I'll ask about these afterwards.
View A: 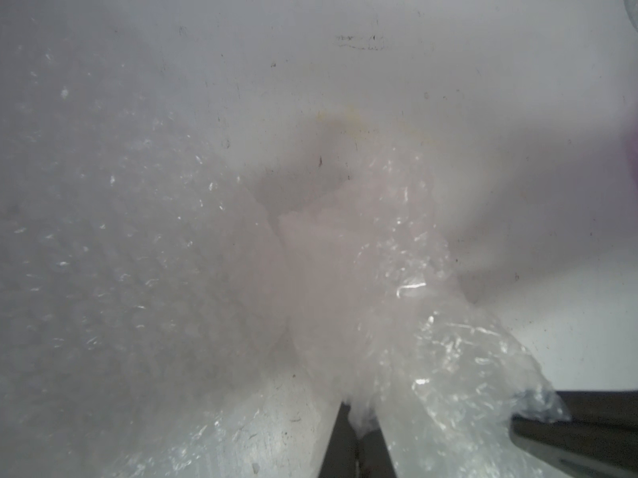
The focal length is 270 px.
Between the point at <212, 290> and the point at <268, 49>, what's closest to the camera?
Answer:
The point at <212, 290>.
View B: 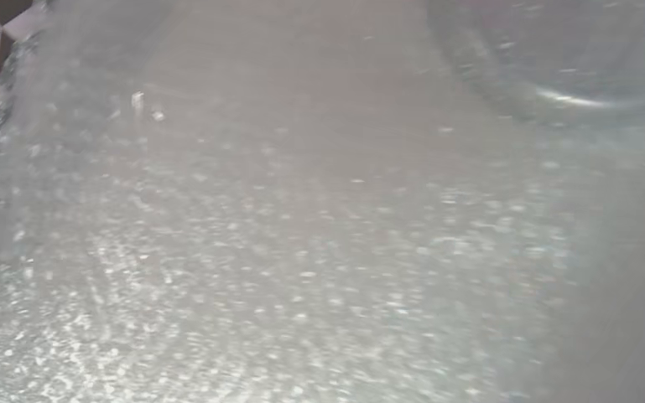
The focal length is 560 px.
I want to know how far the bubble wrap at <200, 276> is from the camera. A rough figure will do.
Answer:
The camera is 30 cm from the bubble wrap at <200, 276>.
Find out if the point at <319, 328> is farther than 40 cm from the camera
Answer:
nope
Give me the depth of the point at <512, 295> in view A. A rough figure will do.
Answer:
Depth: 20 cm.
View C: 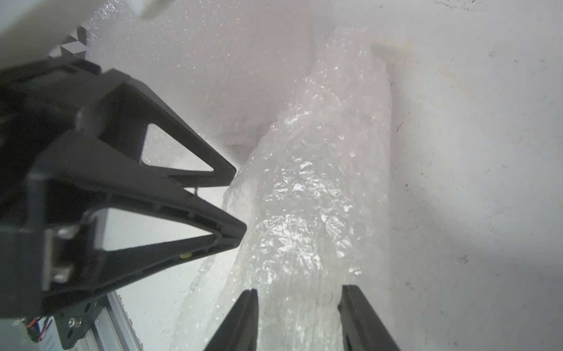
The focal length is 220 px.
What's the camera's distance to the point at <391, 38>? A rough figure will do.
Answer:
Roughly 19 cm from the viewpoint.
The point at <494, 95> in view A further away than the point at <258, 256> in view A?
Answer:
yep
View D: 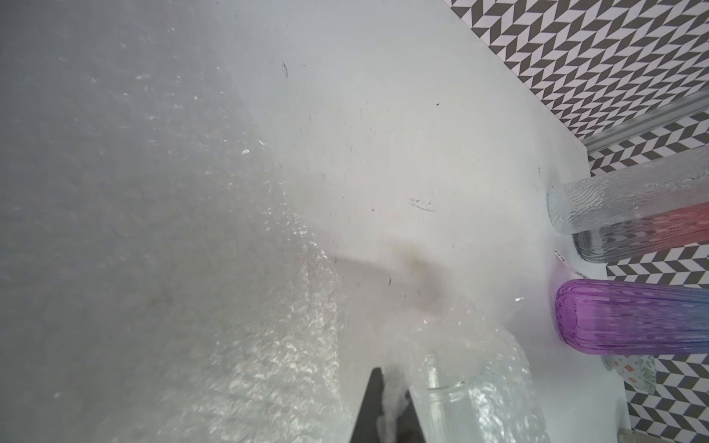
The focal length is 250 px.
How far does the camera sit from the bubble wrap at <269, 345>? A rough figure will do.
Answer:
Roughly 14 cm.
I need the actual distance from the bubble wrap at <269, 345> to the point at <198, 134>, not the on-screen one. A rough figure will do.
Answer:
Just about 12 cm.
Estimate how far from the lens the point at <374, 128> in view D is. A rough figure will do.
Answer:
24 cm.
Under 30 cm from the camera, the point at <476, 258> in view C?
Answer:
yep
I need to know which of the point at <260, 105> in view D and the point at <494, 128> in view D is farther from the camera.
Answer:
Farther: the point at <494, 128> in view D
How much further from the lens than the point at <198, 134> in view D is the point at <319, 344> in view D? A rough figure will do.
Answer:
The gap is 3 cm.
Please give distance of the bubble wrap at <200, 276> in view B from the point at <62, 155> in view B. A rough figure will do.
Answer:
My estimate is 10 cm.
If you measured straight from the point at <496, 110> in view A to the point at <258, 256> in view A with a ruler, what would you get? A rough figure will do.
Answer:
Just about 21 cm.
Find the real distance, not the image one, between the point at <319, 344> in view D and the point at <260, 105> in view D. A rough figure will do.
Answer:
About 15 cm, straight-line.
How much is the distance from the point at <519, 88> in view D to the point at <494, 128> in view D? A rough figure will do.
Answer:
17 cm
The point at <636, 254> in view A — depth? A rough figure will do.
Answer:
Approximately 23 cm.
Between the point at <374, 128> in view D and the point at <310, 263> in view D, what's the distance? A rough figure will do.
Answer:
roughly 14 cm
